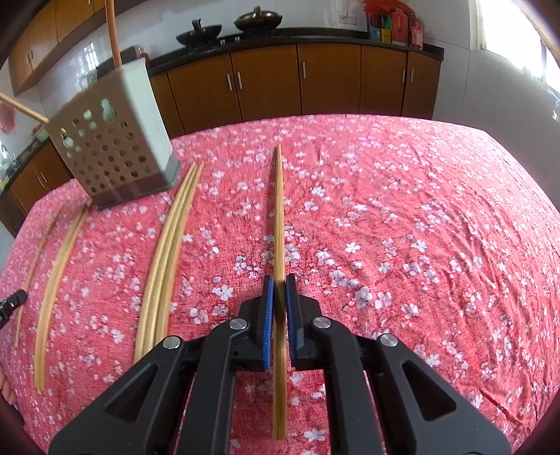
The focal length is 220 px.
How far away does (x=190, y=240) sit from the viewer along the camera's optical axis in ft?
0.533

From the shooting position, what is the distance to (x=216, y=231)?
166 mm

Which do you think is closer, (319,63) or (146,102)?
(146,102)

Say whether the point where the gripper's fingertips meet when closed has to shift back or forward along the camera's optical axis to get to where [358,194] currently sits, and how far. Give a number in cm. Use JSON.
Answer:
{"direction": "forward", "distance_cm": 5.2}

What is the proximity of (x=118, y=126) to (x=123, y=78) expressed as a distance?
49mm

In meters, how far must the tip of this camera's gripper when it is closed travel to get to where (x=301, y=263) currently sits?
0.022

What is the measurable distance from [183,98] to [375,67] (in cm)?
121.5

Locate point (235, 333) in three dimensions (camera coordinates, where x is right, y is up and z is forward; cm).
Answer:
(-1.6, -3.8, 7.0)

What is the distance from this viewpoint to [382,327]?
0.349 feet

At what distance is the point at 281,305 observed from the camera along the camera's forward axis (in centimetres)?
11.3

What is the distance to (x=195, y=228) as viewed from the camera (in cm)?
17.1

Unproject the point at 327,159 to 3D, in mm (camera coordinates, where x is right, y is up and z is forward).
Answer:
(51, 73, 220)

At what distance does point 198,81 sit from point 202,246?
123.7 cm

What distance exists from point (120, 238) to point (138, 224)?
25 mm

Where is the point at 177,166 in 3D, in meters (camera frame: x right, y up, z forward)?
(-0.122, 0.073, 0.231)

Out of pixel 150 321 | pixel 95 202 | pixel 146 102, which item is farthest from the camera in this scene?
pixel 95 202

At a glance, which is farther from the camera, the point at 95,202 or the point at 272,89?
the point at 272,89

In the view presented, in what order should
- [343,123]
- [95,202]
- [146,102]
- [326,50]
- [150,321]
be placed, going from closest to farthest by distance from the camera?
1. [150,321]
2. [146,102]
3. [95,202]
4. [343,123]
5. [326,50]

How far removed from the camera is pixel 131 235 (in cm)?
17.3

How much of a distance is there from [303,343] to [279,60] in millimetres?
1330

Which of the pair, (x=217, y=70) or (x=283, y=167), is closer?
(x=283, y=167)

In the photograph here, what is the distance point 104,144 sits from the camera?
0.150 meters

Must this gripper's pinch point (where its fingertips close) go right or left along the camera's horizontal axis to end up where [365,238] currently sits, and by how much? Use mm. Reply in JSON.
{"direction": "right", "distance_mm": 62}

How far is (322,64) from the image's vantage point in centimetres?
99.7

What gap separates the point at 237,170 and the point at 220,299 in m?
0.139

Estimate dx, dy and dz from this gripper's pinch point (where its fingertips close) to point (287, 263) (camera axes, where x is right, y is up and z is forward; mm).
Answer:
(4, 13, 14)

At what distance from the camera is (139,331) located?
110 mm
